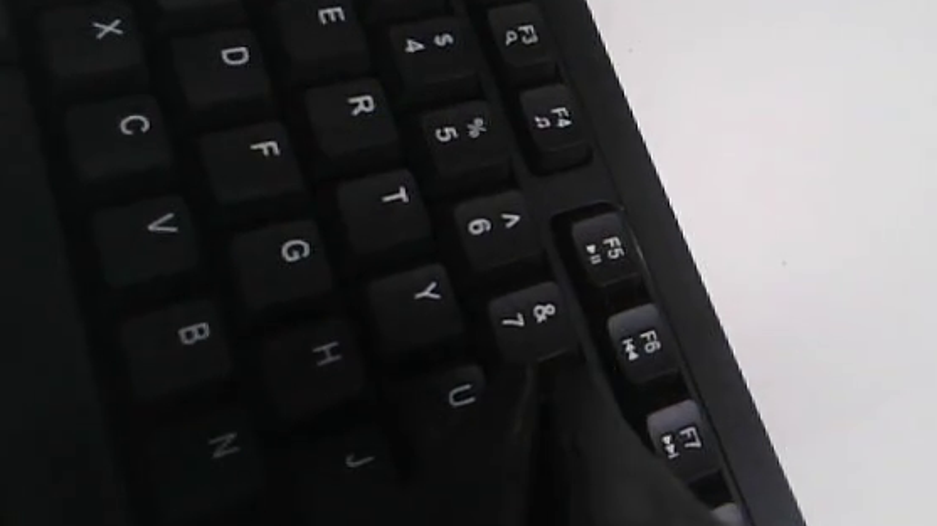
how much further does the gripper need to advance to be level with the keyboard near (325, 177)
4.5 centimetres
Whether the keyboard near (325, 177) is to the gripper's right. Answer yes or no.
no
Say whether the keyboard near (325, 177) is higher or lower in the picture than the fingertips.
higher
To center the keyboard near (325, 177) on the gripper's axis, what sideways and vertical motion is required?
3.9 centimetres to the left / 3.1 centimetres up
